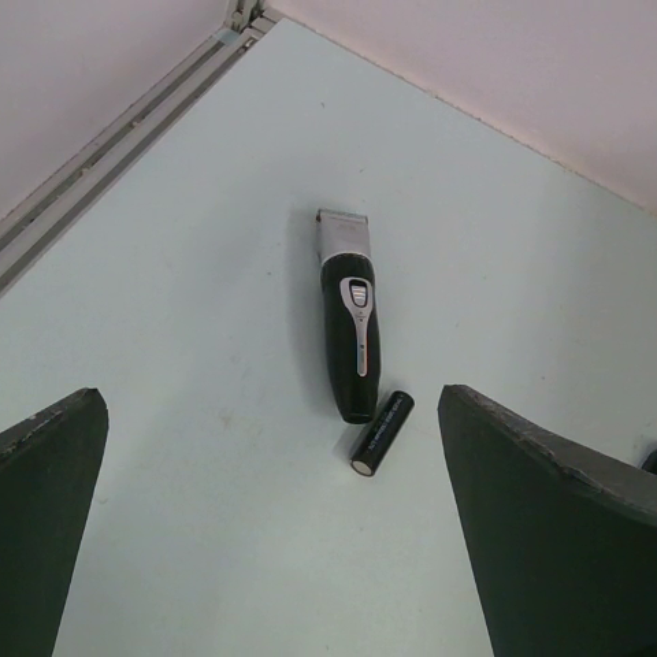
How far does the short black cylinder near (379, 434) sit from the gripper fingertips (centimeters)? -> 26.1
